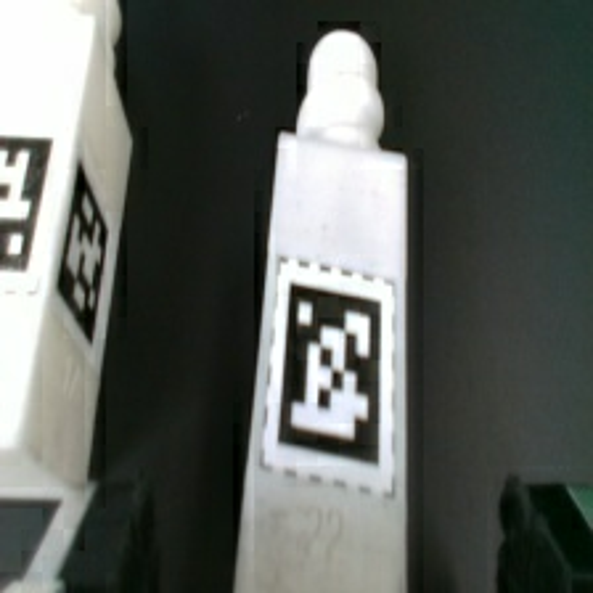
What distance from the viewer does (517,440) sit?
0.11 m

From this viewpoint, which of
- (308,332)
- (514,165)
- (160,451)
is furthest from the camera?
(514,165)

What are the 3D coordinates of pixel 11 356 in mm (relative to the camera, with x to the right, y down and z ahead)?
(-57, 7, 83)

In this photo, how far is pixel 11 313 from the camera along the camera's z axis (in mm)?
85

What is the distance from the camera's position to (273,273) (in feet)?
0.29

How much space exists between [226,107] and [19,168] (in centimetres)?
6.1

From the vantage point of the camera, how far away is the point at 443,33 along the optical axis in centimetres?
14.7

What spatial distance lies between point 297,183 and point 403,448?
0.04 metres

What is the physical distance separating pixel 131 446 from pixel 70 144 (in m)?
0.04

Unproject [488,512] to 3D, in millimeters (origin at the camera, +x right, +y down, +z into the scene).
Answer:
(48, 32, 107)

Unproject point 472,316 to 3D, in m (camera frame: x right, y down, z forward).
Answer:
(0.049, 0.004, 0.120)

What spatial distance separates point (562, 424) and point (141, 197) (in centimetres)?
12.5

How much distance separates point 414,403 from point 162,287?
73mm

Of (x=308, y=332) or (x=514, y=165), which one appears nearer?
(x=308, y=332)

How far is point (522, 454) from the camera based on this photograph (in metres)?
0.11

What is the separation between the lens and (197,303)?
0.391 feet

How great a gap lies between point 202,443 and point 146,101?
6.8 centimetres

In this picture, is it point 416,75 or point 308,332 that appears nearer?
point 308,332

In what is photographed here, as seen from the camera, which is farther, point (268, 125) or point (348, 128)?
point (268, 125)

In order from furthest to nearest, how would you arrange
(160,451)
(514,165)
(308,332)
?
(514,165) > (160,451) > (308,332)

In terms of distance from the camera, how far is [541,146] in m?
0.14

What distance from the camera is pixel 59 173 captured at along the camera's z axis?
0.09m

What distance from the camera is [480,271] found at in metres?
0.12
